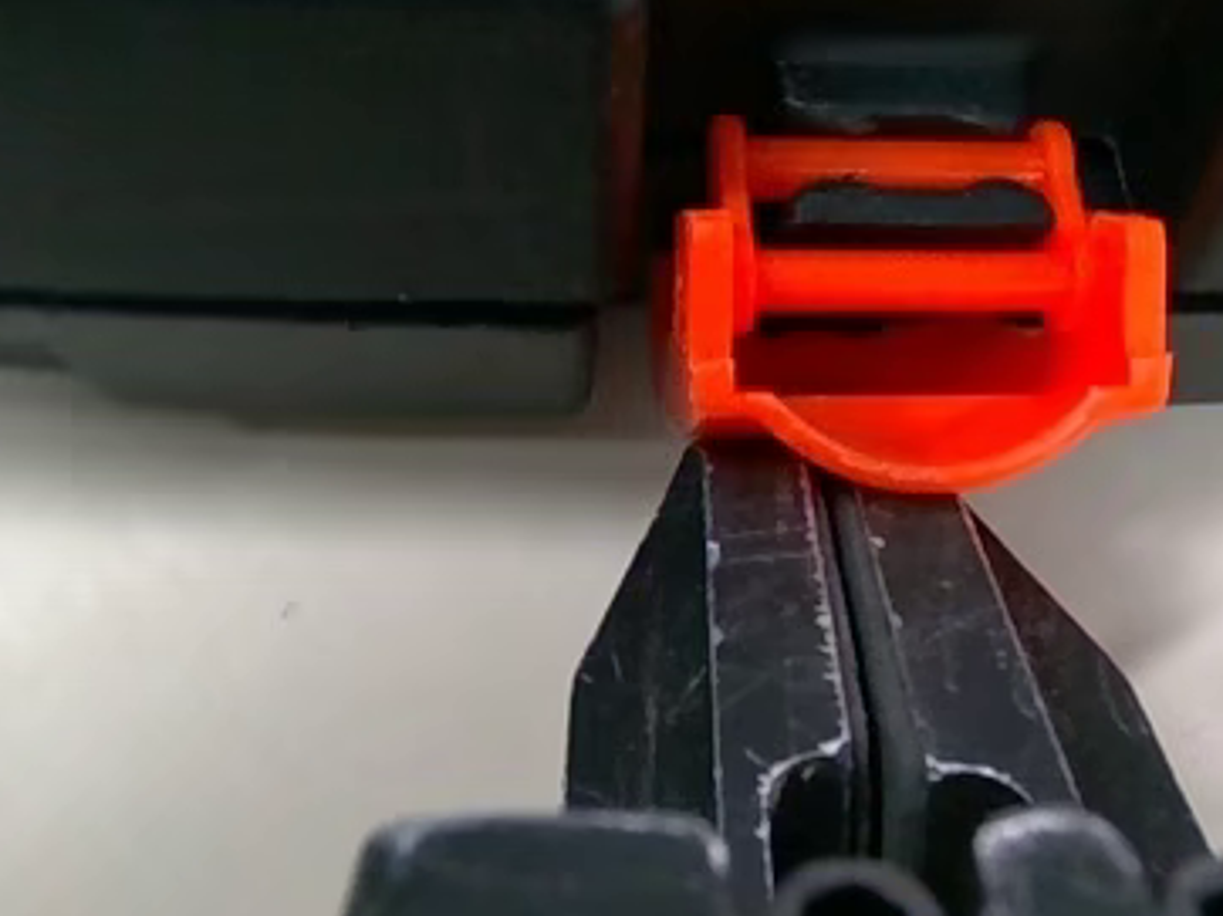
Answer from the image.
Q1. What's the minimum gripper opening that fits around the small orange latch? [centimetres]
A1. Roughly 3 cm

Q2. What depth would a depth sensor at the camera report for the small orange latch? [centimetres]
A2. Roughly 8 cm

